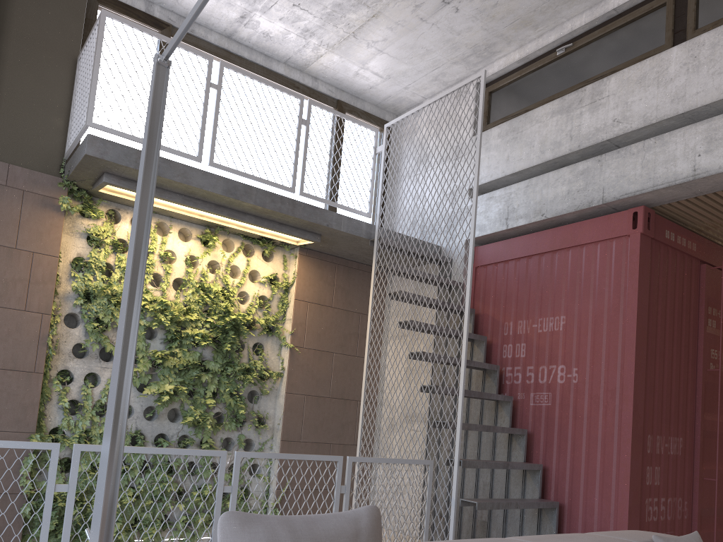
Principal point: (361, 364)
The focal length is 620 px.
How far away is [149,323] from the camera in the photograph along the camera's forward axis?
19.1ft

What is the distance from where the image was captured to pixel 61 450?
5.33 meters

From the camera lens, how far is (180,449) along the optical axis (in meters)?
3.77

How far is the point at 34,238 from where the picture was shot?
5.21 m

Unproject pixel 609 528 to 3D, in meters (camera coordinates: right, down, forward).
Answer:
(1.97, 1.31, 4.91)

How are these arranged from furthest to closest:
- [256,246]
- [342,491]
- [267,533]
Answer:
1. [256,246]
2. [342,491]
3. [267,533]

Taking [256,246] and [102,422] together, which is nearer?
[102,422]

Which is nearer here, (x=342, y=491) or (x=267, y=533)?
(x=267, y=533)

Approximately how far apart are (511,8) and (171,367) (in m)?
4.57

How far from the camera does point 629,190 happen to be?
5.01 m

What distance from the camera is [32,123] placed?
5.24 metres

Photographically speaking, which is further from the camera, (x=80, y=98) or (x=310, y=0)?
(x=310, y=0)

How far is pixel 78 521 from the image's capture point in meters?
5.24

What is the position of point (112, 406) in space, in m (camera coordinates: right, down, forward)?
(-0.99, 0.17, 2.47)

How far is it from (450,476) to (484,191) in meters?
3.01

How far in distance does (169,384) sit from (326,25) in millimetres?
3849

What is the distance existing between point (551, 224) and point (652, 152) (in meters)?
1.10

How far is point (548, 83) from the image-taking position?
5976mm

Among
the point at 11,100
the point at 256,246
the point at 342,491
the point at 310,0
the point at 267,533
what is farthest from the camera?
the point at 256,246

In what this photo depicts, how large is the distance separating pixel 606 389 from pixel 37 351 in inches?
187

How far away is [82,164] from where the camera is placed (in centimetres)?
488

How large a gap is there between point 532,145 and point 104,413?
474cm

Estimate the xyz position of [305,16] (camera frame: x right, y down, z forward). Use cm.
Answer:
(-54, -338, 601)
